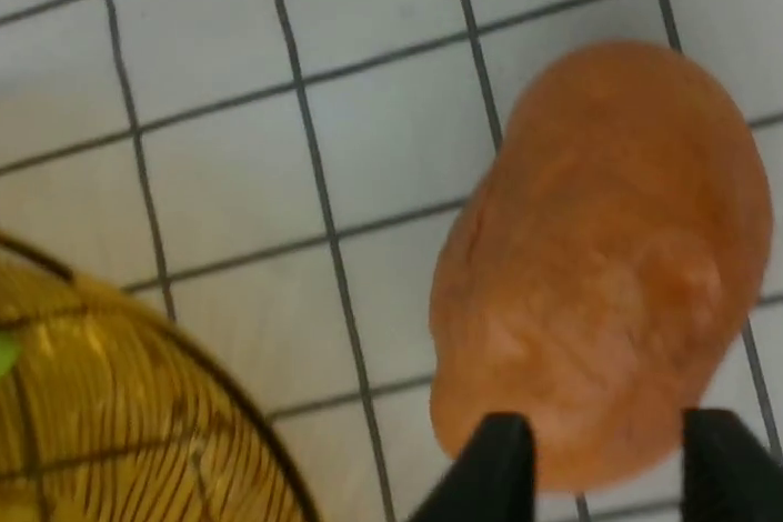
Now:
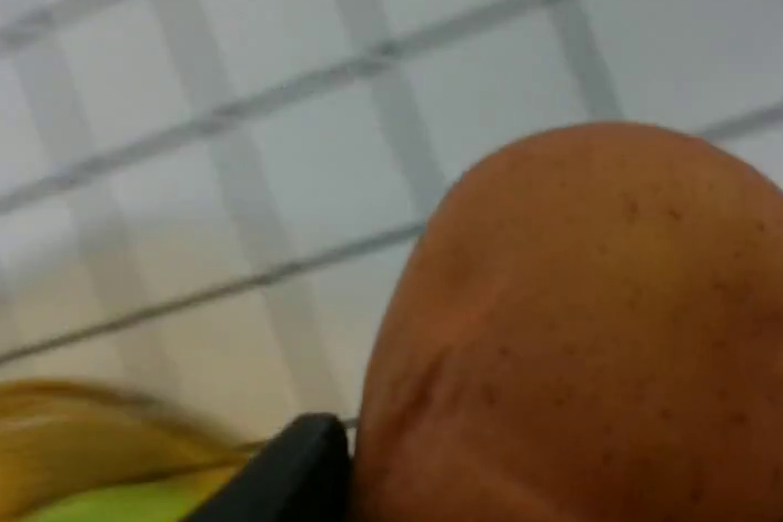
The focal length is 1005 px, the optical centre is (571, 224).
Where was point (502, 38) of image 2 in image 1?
out of view
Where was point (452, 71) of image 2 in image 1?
out of view
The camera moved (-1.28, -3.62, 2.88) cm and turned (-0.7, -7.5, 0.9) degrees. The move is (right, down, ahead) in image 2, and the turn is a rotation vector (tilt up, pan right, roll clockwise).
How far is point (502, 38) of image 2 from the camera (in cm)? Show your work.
In image 1: out of view, so can't triangulate
Depth ≈ 22.8 cm
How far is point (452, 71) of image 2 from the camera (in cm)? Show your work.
In image 1: out of view, so can't triangulate
Depth ≈ 23.3 cm
